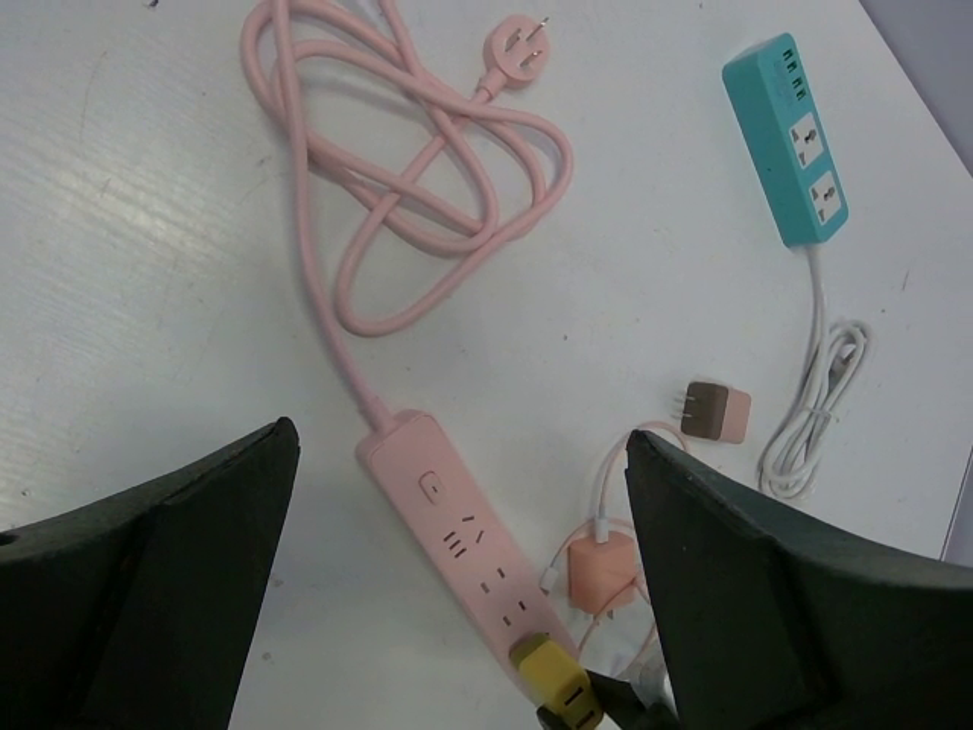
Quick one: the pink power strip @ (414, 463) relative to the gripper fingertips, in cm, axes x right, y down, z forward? [-3.1, 3.2, 16.5]
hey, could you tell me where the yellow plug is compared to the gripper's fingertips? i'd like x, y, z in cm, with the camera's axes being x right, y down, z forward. [4.5, 15.0, 17.1]
